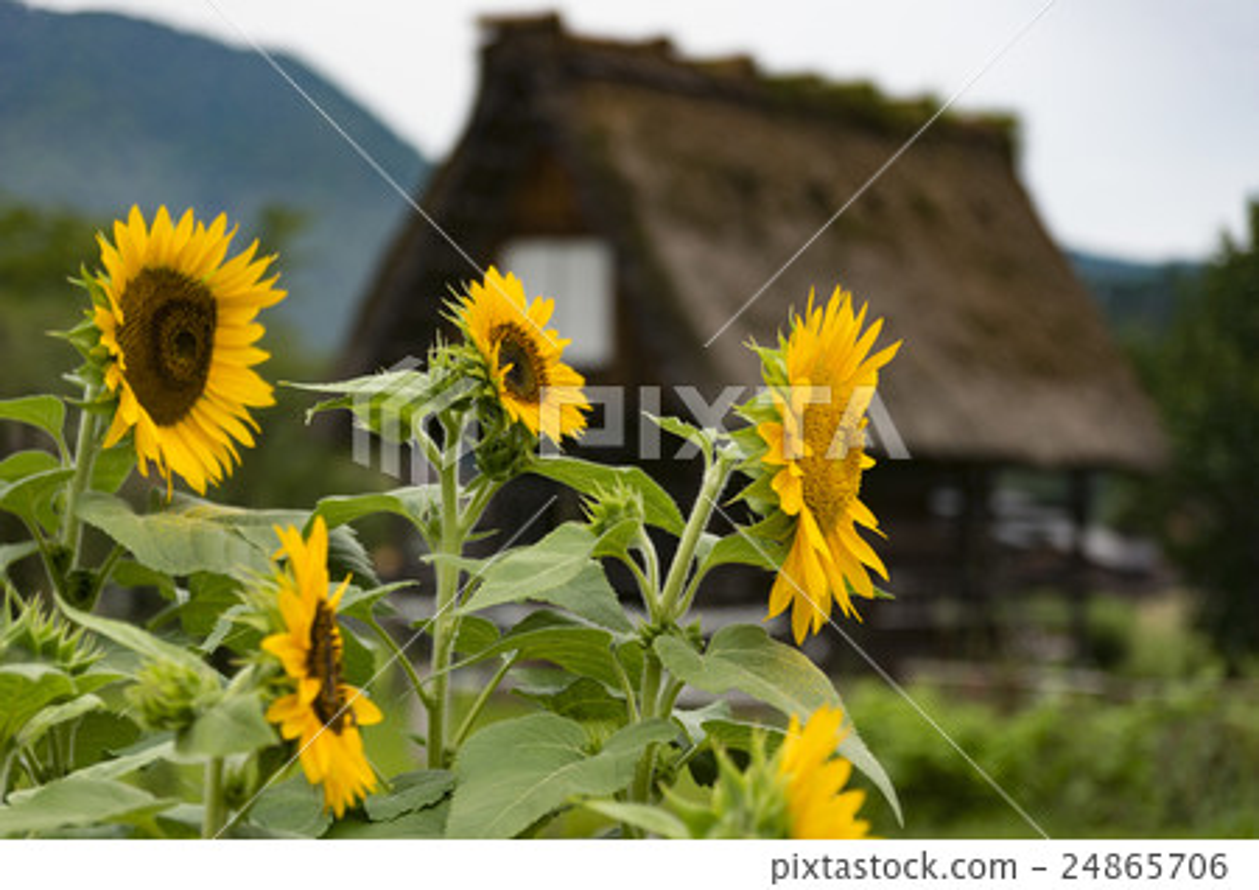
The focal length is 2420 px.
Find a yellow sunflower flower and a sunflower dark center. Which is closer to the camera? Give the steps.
Yellow sunflower flower: at (823, 460), depth ≈ 130.5 cm
Sunflower dark center: at (166, 342), depth ≈ 146.3 cm
Depths: 130.5 < 146.3
Closer: yellow sunflower flower
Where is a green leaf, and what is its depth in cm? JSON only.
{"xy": [767, 684], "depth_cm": 122.7}
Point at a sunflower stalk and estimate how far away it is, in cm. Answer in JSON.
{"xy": [446, 591], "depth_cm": 137.3}
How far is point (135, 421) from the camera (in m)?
1.426
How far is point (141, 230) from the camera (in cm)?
142.9
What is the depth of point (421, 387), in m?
1.362
